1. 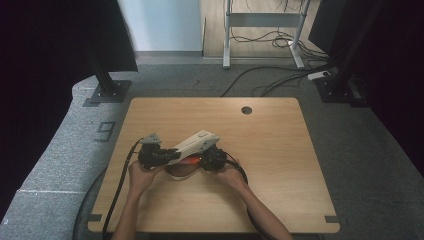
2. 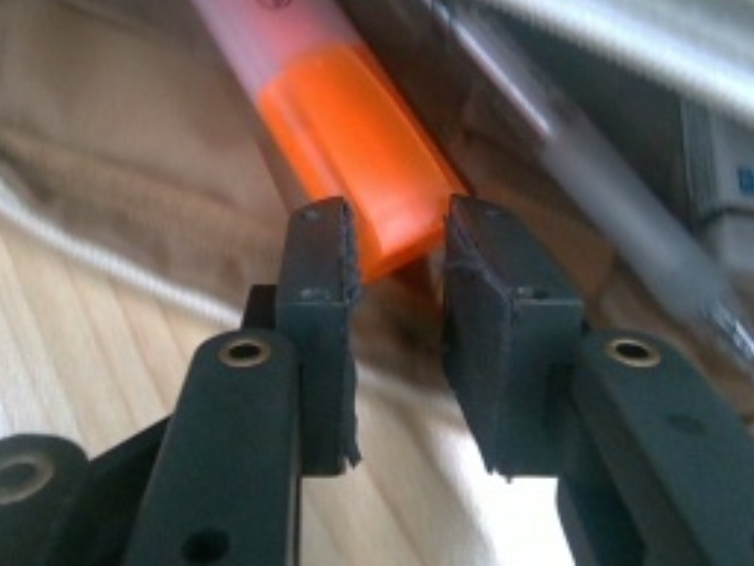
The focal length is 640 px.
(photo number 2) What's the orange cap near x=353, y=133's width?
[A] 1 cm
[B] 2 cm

B

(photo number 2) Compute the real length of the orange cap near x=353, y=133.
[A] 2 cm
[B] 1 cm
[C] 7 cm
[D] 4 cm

D

